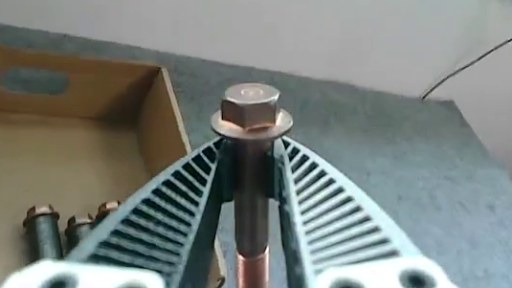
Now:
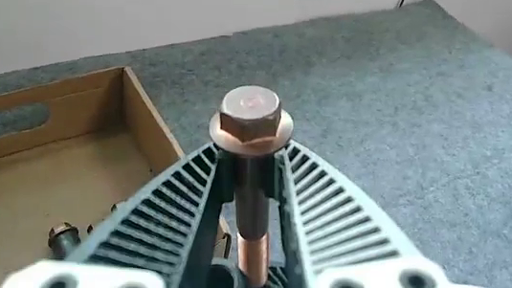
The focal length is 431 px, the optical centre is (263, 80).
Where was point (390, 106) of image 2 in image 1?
[395, 194]
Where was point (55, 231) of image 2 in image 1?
[37, 211]
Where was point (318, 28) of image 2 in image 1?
[342, 92]
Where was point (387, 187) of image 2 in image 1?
hidden
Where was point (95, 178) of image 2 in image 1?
[90, 167]
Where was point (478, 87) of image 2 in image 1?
[482, 204]
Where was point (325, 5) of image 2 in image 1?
[356, 73]
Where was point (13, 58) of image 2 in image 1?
[48, 20]
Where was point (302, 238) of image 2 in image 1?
on the gripper
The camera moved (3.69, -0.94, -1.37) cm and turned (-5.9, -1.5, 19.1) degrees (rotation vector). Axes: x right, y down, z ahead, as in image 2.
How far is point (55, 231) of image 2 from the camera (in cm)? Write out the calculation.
In image 1: (37, 211)
Lens distortion: small
With the camera's turn undone = (37, 211) rotated by (5.9, 1.5, -19.1) degrees = (104, 225)
Parallax in x = 104 − 55 = 49 px
Pixels from centre = 104 − 263 = -159 px
Depth = (focal length × move right − pixels from centre × move ahead) / parallax = (431 × 3.69 − (-159) × (-1.37)) / 49 = (1590.39 − 217.83) / 49 = 1372.56 / 49 = 28.0 cm
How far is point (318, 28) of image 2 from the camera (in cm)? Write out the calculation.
In image 1: (342, 92)
Lens distortion: small
With the camera's turn undone = (342, 92) rotated by (5.9, 1.5, -19.1) degrees = (346, 20)
Parallax in x = 346 − 318 = 28 px
Pixels from centre = 346 − 263 = 83 px
Depth = (focal length × move right − pixels from centre × move ahead) / parallax = (431 × 3.69 − 83 × (-1.37)) / 28 = (1590.39 − (-113.71)) / 28 = 1704.1 / 28 = 60.9 cm
